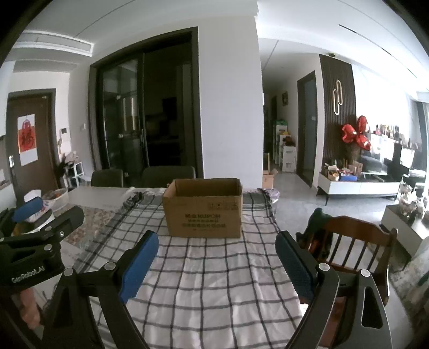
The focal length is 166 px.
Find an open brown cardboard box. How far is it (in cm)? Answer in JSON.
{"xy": [203, 208], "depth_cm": 46.5}
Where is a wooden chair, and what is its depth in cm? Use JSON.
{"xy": [353, 244], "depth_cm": 40.4}
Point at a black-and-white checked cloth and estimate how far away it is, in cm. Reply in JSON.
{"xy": [214, 279], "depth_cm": 35.8}
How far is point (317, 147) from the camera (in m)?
2.360
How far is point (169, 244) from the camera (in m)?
0.484
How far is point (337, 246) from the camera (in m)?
0.437
